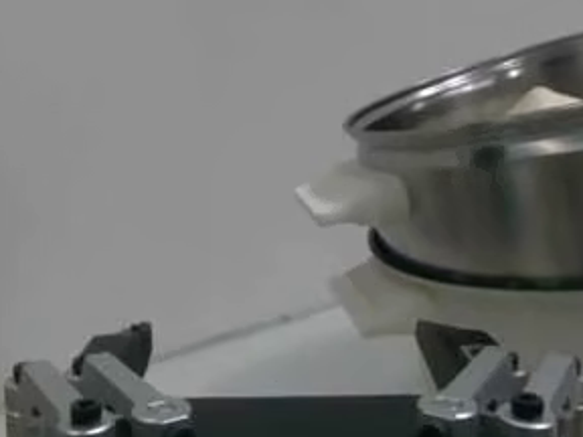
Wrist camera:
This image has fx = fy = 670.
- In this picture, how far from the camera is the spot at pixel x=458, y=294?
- about 31.2cm
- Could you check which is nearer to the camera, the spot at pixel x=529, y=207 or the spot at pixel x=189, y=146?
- the spot at pixel x=529, y=207
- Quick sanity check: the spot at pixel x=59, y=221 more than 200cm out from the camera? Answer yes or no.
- no
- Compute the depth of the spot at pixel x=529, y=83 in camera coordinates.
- about 49.9cm
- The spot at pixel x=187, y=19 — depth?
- about 64.3cm
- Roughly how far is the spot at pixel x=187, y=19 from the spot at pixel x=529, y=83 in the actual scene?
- about 32.9cm
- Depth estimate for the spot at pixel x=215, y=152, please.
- about 67.7cm
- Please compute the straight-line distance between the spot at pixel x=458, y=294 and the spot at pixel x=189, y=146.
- about 41.7cm
